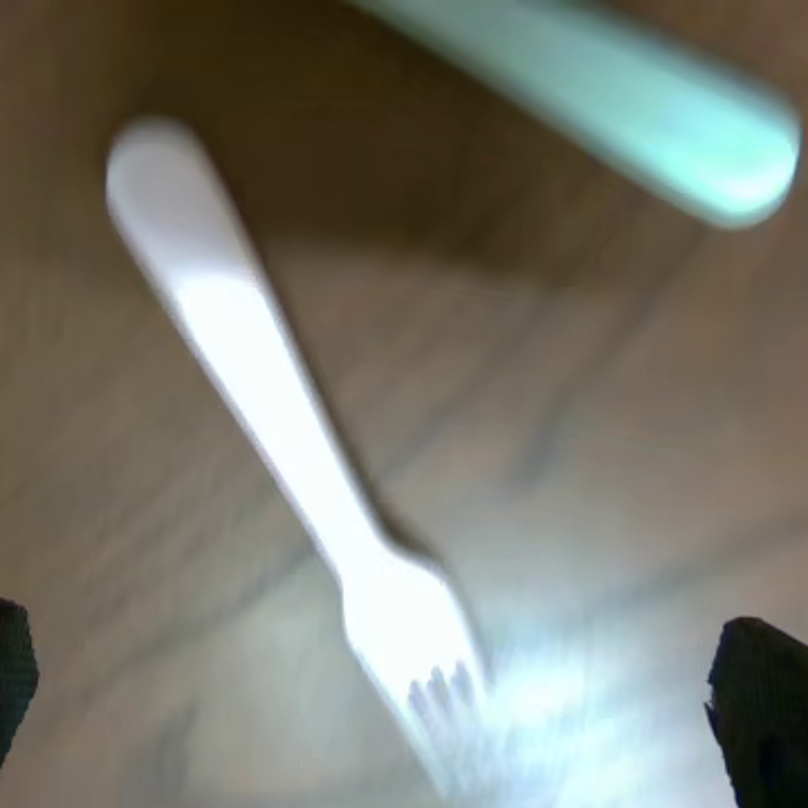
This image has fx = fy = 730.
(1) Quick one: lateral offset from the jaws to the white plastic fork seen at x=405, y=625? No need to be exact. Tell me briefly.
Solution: Something like 9 mm to the right.
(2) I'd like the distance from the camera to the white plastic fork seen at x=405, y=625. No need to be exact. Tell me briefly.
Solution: Approximately 175 mm.
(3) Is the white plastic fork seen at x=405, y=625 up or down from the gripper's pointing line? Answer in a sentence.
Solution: Move down.
